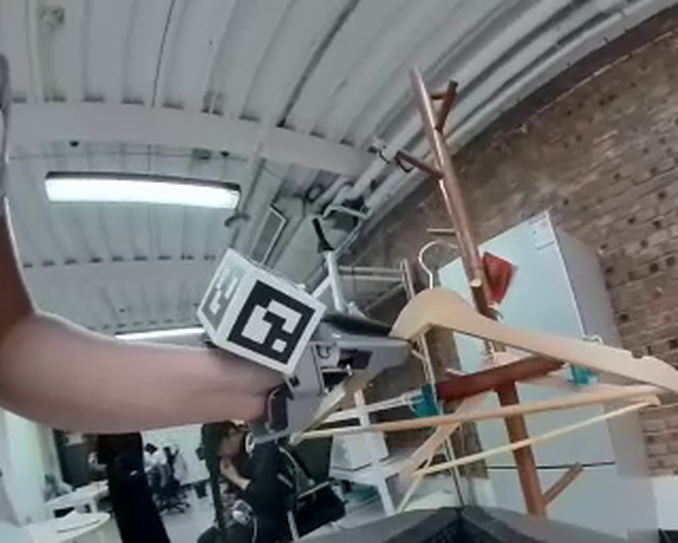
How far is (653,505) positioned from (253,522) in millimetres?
2044

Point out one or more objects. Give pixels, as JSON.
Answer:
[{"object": "held hanger", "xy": [541, 348]}]

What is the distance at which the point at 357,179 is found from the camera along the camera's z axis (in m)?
2.541

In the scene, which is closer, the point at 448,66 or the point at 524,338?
the point at 524,338

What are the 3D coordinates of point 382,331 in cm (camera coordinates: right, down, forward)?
(4.7, 6.8, 36.2)

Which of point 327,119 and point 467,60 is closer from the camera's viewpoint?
point 467,60

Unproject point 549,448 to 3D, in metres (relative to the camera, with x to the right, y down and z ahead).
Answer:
(0.647, 0.561, 0.755)

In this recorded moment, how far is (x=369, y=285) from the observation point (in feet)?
7.757

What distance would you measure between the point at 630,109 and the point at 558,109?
1.313ft

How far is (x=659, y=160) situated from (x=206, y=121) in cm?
245.2

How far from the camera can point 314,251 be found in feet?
10.953

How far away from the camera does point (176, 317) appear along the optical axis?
486.3 centimetres

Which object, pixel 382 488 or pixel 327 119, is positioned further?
pixel 327 119

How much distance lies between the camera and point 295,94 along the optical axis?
2076 millimetres

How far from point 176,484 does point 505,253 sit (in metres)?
4.752

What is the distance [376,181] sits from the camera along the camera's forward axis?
249.3cm

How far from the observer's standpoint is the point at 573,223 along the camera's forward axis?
1286 mm

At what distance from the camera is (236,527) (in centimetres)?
146.4
